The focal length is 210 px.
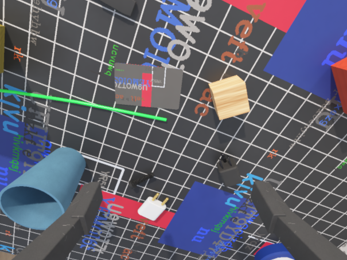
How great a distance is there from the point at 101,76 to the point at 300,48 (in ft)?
0.80

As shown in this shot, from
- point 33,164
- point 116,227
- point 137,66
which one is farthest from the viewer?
point 116,227

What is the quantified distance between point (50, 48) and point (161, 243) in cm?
39.1

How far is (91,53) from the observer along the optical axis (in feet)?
0.82

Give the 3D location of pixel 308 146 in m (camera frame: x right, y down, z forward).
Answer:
(0.200, 0.025, 0.307)

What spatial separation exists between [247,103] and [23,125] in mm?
309

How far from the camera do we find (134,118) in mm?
290

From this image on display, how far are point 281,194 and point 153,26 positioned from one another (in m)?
0.33

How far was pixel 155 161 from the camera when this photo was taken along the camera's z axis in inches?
12.72

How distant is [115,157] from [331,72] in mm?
314

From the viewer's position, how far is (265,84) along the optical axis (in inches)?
10.42

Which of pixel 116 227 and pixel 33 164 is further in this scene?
pixel 116 227

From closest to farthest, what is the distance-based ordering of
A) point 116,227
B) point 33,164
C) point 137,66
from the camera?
point 137,66 → point 33,164 → point 116,227

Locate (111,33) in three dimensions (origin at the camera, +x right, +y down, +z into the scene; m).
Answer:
(-0.073, -0.112, 0.240)

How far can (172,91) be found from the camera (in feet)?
0.89

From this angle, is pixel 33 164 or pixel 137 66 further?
pixel 33 164

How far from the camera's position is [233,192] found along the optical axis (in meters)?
0.35

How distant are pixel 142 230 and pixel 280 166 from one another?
0.28 meters

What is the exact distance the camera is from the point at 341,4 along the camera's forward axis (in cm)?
22.4

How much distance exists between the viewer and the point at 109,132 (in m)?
0.30

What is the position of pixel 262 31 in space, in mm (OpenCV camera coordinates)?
(102, -112, 237)

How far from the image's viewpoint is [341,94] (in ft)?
0.87
